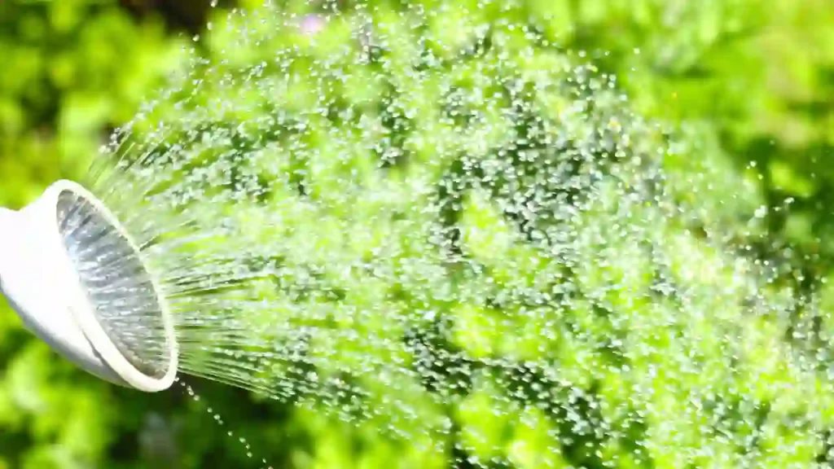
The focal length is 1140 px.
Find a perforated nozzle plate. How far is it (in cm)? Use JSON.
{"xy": [115, 283], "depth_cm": 39.9}
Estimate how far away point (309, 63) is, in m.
0.526
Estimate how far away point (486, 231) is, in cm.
48.4
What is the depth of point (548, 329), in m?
0.494
